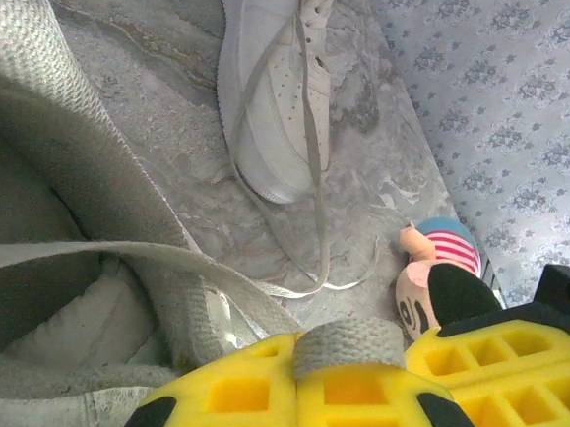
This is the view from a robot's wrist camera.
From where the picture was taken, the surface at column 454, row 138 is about 681 millimeters away.
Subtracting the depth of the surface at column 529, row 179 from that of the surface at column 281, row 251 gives -349 millimeters.
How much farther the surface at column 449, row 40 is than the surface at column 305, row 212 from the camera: 304 millimeters.
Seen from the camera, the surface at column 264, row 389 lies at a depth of 71 millimeters.
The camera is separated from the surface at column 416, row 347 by 119 millimeters.
